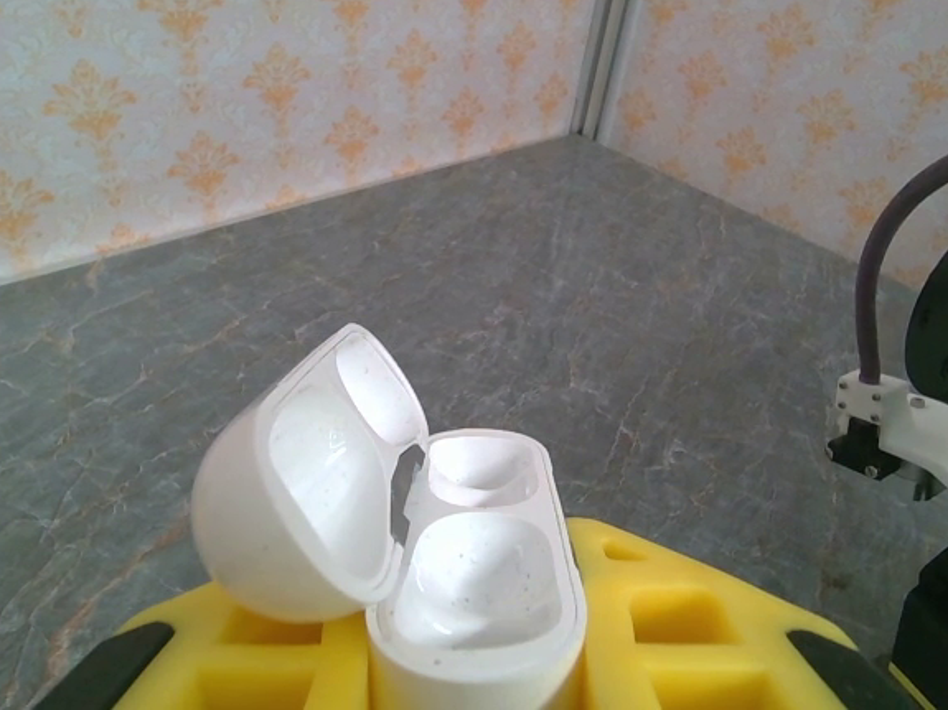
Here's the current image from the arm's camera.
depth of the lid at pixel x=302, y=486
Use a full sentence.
The camera sees the lid at pixel x=302, y=486 at a depth of 6.0 centimeters.
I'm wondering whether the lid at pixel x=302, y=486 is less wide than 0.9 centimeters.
no
